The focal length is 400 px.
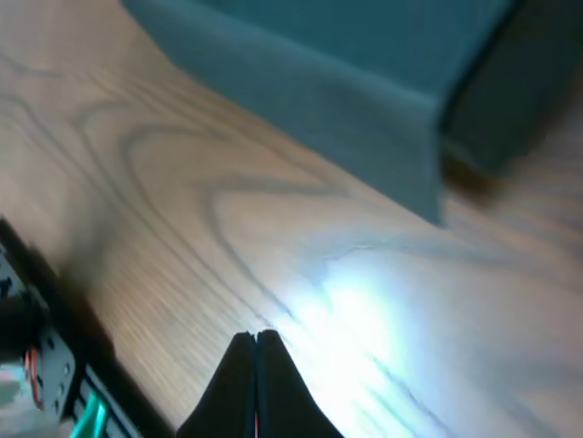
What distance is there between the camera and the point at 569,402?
0.156m

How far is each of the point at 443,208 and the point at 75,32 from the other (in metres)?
0.412

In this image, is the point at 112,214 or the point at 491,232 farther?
the point at 112,214

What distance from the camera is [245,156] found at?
0.251m

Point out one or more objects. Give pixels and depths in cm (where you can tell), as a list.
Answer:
- table (170, 207): 28.9 cm
- container (351, 85)

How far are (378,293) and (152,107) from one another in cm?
22.9

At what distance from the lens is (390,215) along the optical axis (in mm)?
197

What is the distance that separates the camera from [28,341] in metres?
0.340

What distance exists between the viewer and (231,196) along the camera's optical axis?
25.6cm

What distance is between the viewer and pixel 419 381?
18.5 centimetres

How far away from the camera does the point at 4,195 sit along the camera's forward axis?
1.568ft

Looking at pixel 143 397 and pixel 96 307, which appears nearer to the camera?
pixel 143 397

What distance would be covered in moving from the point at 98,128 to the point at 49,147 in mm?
106

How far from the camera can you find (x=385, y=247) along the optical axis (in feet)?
0.648

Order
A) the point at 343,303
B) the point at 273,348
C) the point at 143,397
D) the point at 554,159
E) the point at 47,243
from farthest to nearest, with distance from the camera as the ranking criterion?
the point at 47,243 → the point at 143,397 → the point at 343,303 → the point at 554,159 → the point at 273,348

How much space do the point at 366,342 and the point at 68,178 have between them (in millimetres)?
338

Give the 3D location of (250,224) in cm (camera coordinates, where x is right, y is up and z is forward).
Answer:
(-2.6, -0.3, 24.5)

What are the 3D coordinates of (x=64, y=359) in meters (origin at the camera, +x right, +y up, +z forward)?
(-0.188, -0.117, 0.309)
